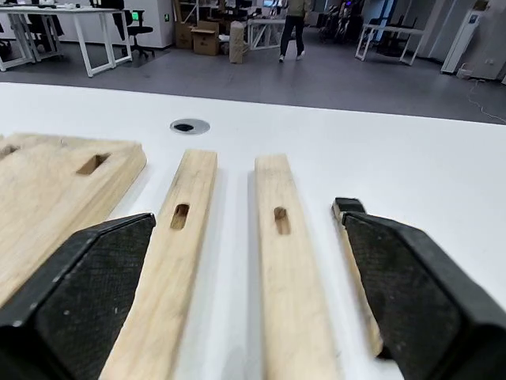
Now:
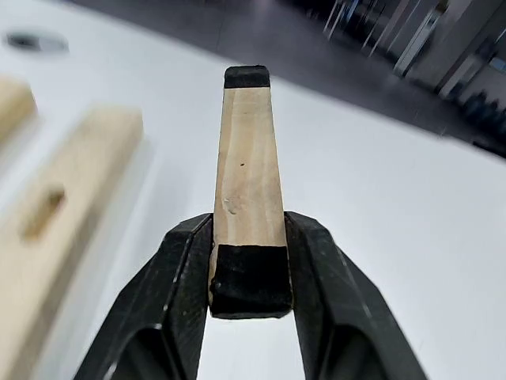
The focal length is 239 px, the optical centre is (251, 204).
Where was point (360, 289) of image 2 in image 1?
on the gripper
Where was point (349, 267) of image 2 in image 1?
on the gripper
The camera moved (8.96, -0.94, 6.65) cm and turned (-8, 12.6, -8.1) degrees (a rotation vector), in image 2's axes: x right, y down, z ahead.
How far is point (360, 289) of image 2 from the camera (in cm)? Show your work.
Match in image 1: it moves with the camera, so can't triangulate
Depth ≈ 5.9 cm
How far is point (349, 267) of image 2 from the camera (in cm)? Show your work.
Match in image 1: it moves with the camera, so can't triangulate
Depth ≈ 6.3 cm
